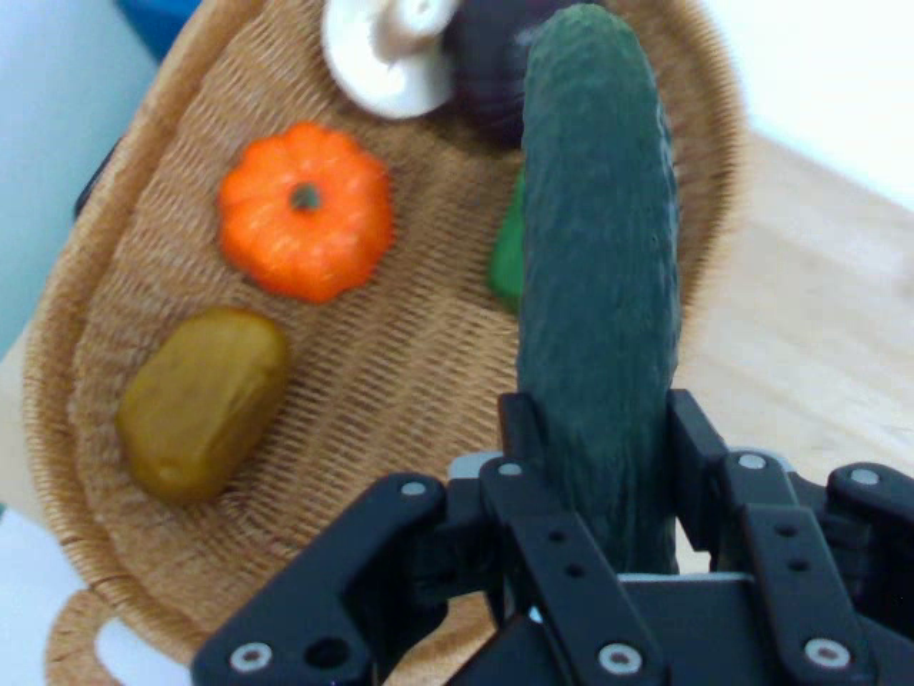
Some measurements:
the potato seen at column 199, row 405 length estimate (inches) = 3.6
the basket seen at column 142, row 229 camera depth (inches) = 16.0
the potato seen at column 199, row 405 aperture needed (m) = 0.062
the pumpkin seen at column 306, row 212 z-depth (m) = 0.387
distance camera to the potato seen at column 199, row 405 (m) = 0.380
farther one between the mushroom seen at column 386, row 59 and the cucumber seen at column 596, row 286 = mushroom
